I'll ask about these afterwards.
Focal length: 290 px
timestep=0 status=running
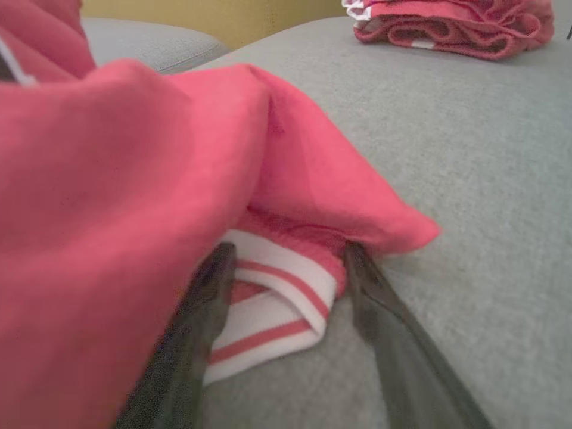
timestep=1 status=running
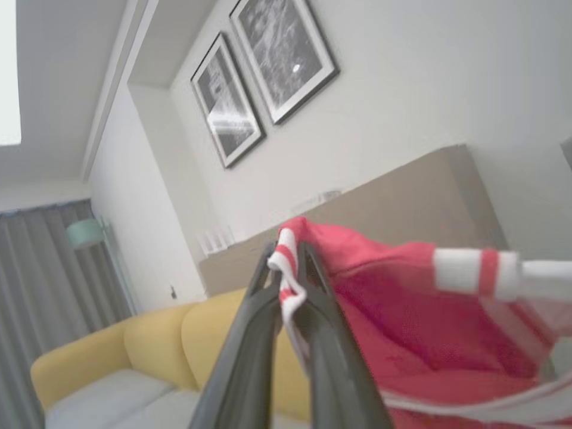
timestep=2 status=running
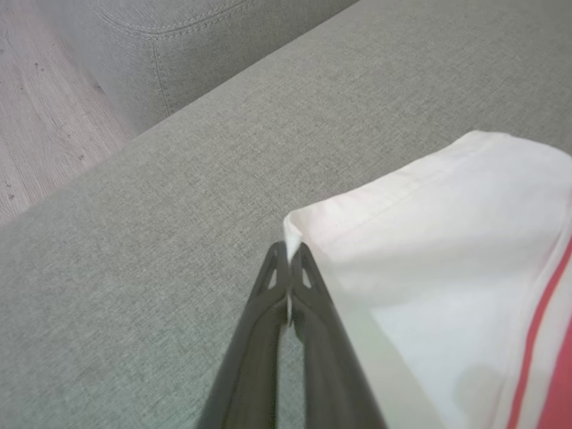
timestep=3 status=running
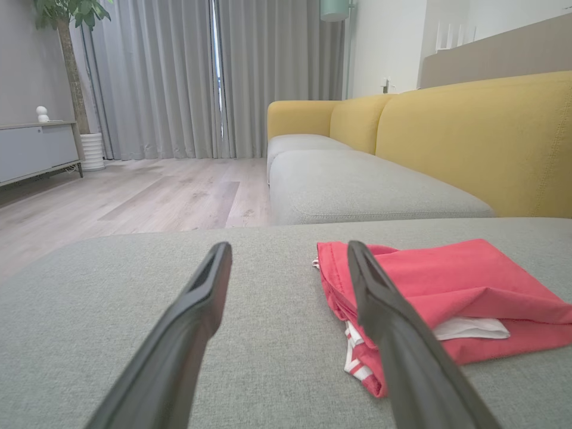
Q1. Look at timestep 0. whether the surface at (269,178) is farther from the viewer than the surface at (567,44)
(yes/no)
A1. No

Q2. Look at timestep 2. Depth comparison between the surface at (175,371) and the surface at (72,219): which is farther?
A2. surface at (72,219)

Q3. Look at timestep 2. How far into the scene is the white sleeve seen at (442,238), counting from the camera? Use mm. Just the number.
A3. 127

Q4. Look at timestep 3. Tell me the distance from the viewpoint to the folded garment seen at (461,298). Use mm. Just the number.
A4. 225

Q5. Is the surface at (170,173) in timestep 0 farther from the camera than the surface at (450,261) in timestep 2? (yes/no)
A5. No

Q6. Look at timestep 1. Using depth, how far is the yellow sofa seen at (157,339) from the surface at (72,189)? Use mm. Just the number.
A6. 2394

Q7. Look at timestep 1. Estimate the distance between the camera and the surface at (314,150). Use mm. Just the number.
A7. 1321

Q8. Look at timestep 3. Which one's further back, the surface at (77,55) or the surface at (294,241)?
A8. surface at (77,55)

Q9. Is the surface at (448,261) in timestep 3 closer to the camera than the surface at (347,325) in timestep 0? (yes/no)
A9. No

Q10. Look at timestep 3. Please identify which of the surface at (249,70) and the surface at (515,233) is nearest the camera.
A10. surface at (515,233)

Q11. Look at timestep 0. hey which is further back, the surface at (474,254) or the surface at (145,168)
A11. surface at (474,254)

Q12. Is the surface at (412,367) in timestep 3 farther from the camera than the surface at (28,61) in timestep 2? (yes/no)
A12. No

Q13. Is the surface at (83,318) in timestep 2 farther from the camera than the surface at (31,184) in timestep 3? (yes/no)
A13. No

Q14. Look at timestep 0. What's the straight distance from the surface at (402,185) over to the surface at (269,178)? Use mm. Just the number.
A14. 57

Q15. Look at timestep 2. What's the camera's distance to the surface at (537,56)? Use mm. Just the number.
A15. 180

